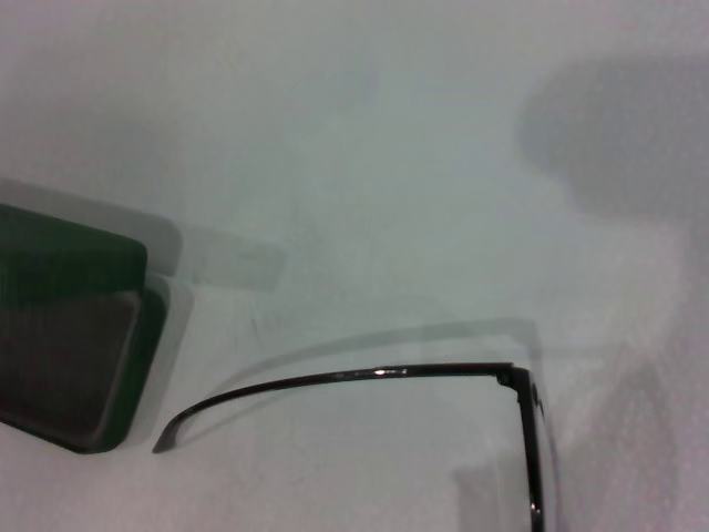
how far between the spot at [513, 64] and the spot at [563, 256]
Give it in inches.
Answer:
3.1
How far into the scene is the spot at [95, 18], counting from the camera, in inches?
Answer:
12.4
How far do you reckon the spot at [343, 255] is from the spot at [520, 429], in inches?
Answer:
3.6
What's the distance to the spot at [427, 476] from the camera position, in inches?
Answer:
9.5
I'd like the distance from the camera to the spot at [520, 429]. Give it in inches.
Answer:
9.2
